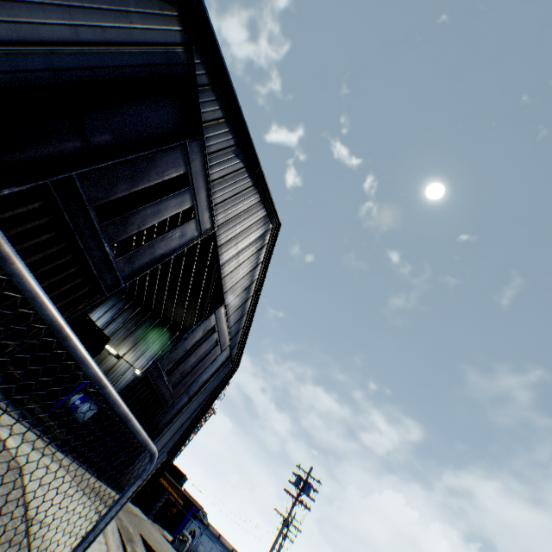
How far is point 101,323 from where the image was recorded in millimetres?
28406

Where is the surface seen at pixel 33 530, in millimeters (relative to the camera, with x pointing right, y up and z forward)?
(-4989, -5220, 5672)

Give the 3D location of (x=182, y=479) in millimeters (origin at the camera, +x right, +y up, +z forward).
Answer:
(-16784, -36584, 49500)

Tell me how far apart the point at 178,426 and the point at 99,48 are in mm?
21249

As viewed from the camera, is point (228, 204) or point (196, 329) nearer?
point (228, 204)

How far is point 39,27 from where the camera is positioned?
22.0 ft

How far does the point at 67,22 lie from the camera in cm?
709

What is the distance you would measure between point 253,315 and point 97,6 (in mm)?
18749

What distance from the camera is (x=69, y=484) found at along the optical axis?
8.64 m

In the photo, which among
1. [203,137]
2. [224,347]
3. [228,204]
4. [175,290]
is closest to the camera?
[203,137]

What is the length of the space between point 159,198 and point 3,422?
864 centimetres

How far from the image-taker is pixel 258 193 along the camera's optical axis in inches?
675

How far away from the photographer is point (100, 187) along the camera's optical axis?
9125 mm

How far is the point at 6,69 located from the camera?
6520 mm

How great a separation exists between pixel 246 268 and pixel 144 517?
17.0 metres

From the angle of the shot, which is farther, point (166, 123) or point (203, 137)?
point (203, 137)

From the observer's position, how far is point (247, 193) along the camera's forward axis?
16.2 metres

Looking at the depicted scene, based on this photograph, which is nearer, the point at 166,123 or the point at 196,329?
the point at 166,123

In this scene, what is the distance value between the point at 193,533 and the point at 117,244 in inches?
1087

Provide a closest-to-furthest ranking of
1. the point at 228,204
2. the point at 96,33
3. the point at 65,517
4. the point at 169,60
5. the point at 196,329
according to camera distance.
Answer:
the point at 65,517 → the point at 96,33 → the point at 169,60 → the point at 228,204 → the point at 196,329

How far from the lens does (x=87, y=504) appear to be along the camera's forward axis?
340 inches

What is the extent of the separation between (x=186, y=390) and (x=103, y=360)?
1249 cm

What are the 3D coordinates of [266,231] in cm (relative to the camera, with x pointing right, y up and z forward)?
(-71, 318, 1977)
